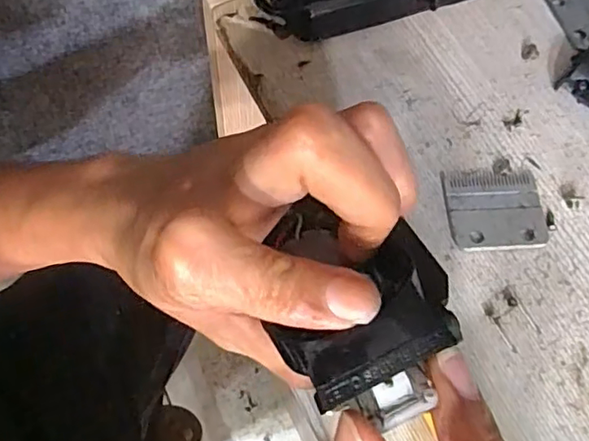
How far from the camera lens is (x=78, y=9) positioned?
0.46 m

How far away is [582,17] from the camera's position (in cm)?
33.1

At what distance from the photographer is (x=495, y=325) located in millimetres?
269

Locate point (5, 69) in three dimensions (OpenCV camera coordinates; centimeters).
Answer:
(-24.7, -12.9, 47.0)

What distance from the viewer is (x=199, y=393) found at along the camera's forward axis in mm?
1100

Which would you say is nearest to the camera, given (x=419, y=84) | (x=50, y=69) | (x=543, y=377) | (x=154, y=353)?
(x=543, y=377)

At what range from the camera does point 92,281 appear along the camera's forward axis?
62.7 centimetres

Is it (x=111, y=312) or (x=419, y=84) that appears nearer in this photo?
(x=419, y=84)

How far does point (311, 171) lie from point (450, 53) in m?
0.22

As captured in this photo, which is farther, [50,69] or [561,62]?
[50,69]

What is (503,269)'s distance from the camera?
280mm

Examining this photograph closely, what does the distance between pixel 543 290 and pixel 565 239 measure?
1.17 inches

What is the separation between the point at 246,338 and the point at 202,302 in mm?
72

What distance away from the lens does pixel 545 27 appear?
0.33 metres

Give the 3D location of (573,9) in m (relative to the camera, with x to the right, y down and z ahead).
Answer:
(0.162, -0.123, 0.333)

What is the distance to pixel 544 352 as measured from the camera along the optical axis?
0.27 m

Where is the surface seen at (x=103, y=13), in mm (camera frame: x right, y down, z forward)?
(-164, -178, 474)

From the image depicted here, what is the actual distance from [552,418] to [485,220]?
0.302 feet

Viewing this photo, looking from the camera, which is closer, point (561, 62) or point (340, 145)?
point (340, 145)

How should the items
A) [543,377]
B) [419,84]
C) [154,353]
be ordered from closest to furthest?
[543,377] → [419,84] → [154,353]

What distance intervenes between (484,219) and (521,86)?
0.09 meters

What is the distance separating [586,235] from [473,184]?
0.193 ft

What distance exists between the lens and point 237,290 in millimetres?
135
